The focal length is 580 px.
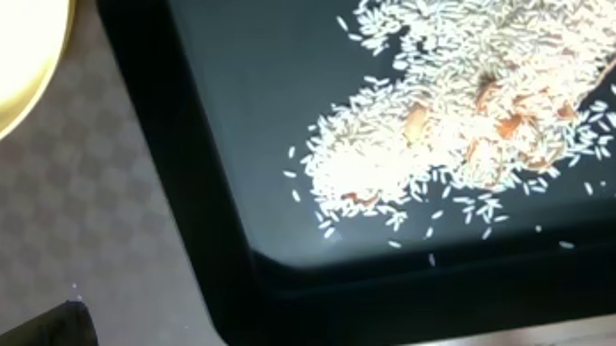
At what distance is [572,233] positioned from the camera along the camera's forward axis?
0.26 m

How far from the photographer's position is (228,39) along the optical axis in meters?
0.25

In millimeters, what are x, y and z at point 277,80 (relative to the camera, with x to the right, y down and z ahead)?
(-12, -41, 255)

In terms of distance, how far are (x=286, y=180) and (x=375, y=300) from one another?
0.237 feet

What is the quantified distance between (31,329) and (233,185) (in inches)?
7.42

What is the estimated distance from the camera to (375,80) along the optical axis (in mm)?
246

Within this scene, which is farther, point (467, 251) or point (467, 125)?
point (467, 251)

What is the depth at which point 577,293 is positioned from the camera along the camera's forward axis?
9.64 inches

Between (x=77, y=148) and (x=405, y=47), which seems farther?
(x=77, y=148)

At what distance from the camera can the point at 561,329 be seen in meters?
0.28

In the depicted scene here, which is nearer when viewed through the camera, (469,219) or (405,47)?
(405,47)

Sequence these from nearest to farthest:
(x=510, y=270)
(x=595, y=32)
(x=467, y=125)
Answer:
(x=595, y=32) < (x=467, y=125) < (x=510, y=270)

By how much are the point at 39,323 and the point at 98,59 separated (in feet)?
0.65

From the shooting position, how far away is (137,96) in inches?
9.11

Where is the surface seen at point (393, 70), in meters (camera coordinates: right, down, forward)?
(0.037, -0.044, 0.243)

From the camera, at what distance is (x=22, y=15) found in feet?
0.87

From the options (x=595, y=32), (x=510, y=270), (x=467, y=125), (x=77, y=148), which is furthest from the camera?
(x=77, y=148)

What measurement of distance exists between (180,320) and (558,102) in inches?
8.49

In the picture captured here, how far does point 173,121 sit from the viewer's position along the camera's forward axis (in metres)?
0.25

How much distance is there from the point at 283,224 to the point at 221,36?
0.302 feet

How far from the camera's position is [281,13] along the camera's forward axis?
0.24 m

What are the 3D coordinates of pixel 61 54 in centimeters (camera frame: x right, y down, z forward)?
(-10.7, -5.2, 26.3)

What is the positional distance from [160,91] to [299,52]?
0.06 metres
